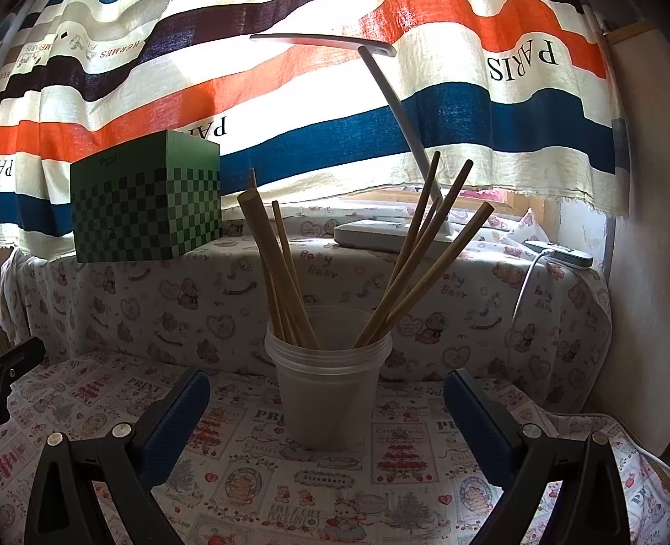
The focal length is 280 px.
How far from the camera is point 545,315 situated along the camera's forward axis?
0.865 ft

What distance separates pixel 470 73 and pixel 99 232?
1.426 feet

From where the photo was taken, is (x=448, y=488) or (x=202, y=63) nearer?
(x=448, y=488)

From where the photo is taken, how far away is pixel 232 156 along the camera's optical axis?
0.369 m

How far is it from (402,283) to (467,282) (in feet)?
0.426

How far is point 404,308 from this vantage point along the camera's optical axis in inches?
6.70

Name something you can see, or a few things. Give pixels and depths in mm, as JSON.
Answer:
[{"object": "plastic cup", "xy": [330, 392], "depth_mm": 178}, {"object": "tablecloth", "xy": [282, 507], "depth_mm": 142}, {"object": "striped curtain", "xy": [328, 86], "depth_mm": 314}]

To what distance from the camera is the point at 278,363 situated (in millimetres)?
182

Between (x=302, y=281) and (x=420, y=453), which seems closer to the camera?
(x=420, y=453)

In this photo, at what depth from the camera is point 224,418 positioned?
0.755ft

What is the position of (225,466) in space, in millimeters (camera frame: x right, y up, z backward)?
(-87, -153, -172)

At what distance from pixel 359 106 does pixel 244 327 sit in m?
0.306

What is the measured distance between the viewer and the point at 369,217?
370 mm

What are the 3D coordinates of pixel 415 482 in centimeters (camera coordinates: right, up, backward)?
(6.3, -15.8, -16.3)

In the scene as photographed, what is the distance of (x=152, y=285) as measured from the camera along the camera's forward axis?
277 millimetres

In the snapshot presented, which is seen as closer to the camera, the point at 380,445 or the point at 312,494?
the point at 312,494

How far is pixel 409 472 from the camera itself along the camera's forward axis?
17.5cm

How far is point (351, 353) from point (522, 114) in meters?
0.327
